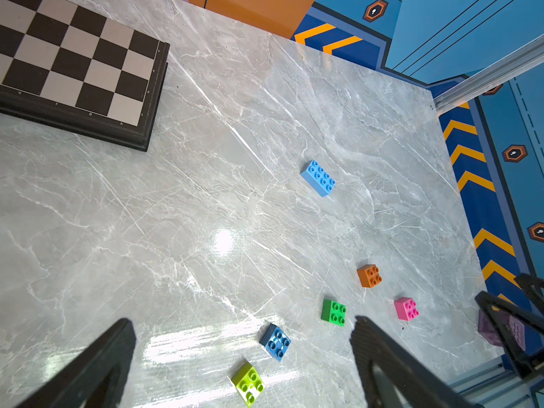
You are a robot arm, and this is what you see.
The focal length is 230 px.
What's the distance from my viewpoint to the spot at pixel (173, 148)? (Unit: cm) 33.8 cm.
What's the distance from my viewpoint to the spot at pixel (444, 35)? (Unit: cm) 59.9 cm.
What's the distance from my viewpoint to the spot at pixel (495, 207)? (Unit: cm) 71.8 cm.
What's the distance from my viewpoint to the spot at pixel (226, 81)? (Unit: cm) 41.5 cm.
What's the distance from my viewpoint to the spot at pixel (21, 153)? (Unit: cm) 24.2 cm.
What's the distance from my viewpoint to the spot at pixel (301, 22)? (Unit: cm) 50.6 cm.
